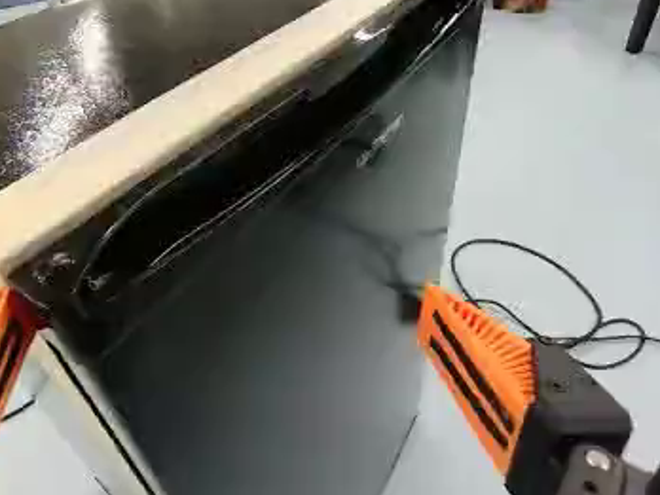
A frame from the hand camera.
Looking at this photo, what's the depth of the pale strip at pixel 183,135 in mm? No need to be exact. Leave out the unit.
202
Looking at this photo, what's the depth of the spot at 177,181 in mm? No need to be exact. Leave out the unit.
188
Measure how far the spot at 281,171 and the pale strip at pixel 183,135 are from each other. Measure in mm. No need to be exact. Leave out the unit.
54
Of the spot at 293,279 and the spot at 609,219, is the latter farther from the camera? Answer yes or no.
yes
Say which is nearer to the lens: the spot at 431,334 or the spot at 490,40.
spot at 431,334
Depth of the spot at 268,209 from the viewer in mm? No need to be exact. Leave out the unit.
229
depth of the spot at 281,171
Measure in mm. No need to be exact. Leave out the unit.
231
